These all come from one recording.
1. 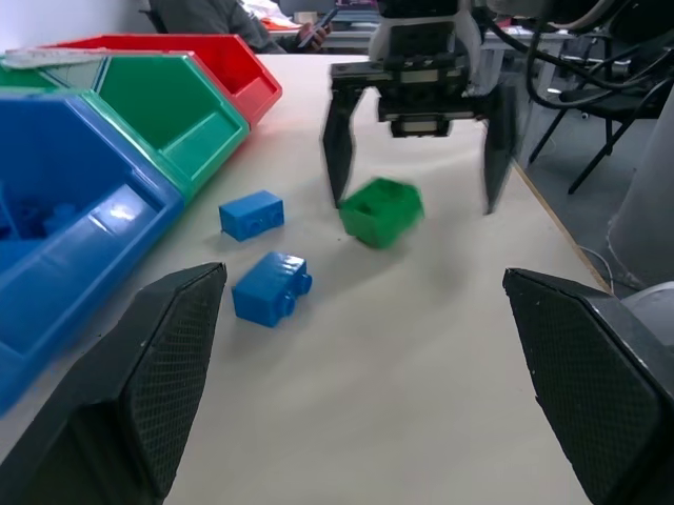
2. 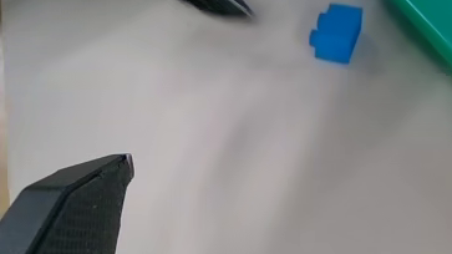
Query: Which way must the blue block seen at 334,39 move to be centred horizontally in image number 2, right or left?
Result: left
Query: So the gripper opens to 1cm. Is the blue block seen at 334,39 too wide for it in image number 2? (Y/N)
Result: Y.
